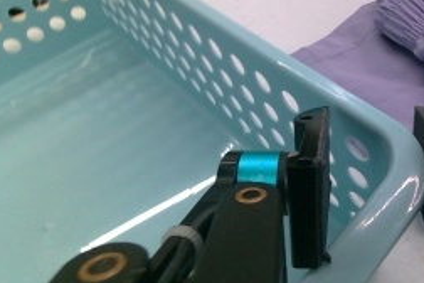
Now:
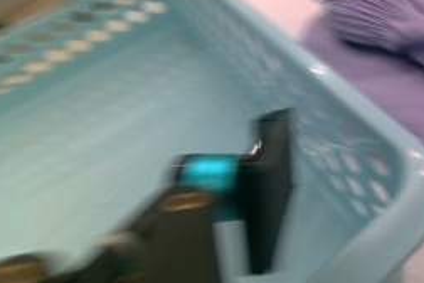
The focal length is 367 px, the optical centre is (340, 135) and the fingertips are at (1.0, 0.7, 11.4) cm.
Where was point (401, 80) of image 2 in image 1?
[416, 89]
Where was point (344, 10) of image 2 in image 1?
[390, 6]
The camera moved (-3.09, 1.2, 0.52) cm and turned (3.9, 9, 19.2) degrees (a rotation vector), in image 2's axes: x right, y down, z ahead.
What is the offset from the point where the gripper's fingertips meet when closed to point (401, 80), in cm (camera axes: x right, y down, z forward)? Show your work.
Same point in image 1: (416, 89)
Lens distortion: small
Without the rotation = (416, 89) rotated by (-3.9, -9, -19.2) degrees = (343, 102)
Parallax in x = 343 − 401 = -58 px
Pixels from centre = 343 − 340 = 3 px
Depth = (focal length × move right − pixels from centre × move ahead) / parallax = (367 × (-3.09) − 3 × 0.52) / (-58) = (-1134.03 − 1.56) / (-58) = -1135.59 / (-58) = 19.6 cm
Right of the camera = (x − centre x) × depth / focal length = (401 − 340) × 19.6 / 367 = 3.3 cm
Down from the camera = (y − centre y) × depth / focal length = (80 − 135) × 19.6 / 367 = -2.9 cm
From the fingertips = (right, down, depth) − fingertips = (3.3, -2.9, 19.6) − (1.0, 0.7, 11.4) = (2.3, -3.6, 8.2) cm
Would closing now pinch that exact spot? no
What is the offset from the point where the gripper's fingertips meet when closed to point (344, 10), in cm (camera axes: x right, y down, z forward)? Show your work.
Same point in image 1: (390, 6)
Lens distortion: small
Without the rotation = (390, 6) rotated by (-3.9, -9, -19.2) degrees = (293, 34)
Parallax in x = 293 − 344 = -51 px
Pixels from centre = 293 − 340 = -47 px
Depth = (focal length × move right − pixels from centre × move ahead) / parallax = (367 × (-3.09) − (-47) × 0.52) / (-51) = (-1134.03 − (-24.44)) / (-51) = -1109.59 / (-51) = 21.8 cm
Right of the camera = (x − centre x) × depth / focal length = (344 − 340) × 21.8 / 367 = 0.2 cm
Down from the camera = (y − centre y) × depth / focal length = (10 − 135) × 21.8 / 367 = -7.4 cm
From the fingertips = (right, down, depth) − fingertips = (0.2, -7.4, 21.8) − (1.0, 0.7, 11.4) = (-0.8, -8.1, 10.4) cm
Would closing now pinch that exact spot? no
